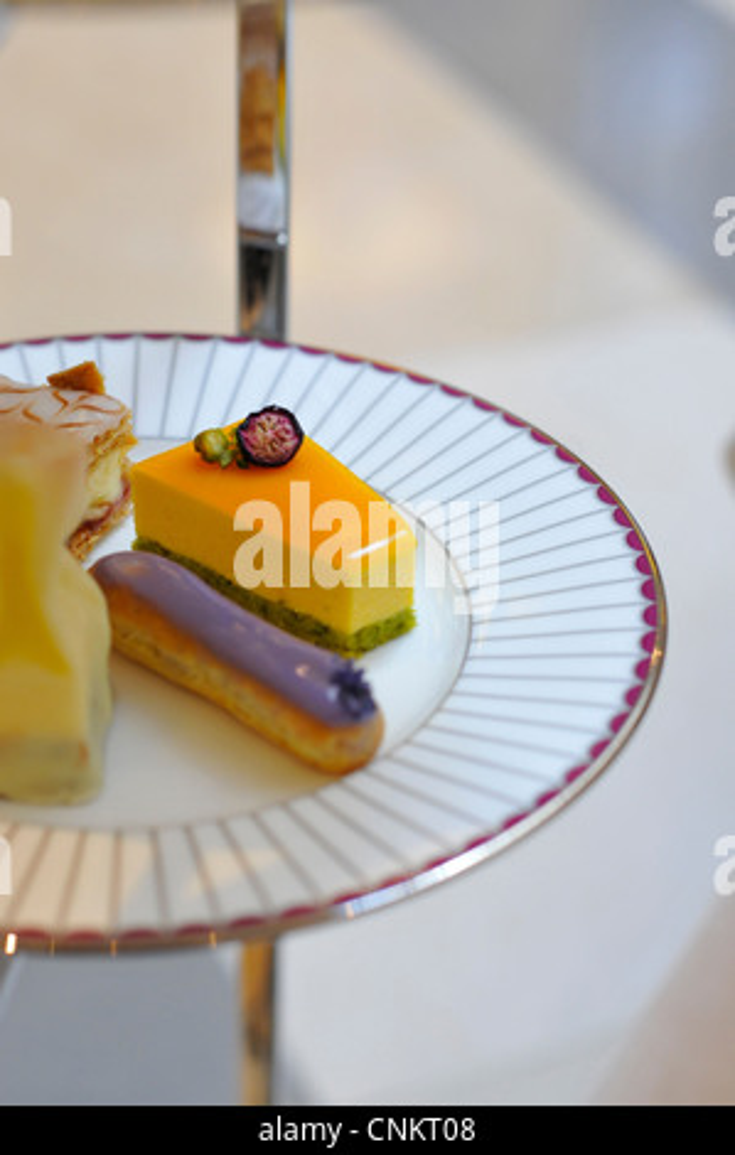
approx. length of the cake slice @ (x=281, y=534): 68 mm
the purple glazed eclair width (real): 20 mm
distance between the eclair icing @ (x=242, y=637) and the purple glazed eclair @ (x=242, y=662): 6 mm
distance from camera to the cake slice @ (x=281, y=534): 498 mm
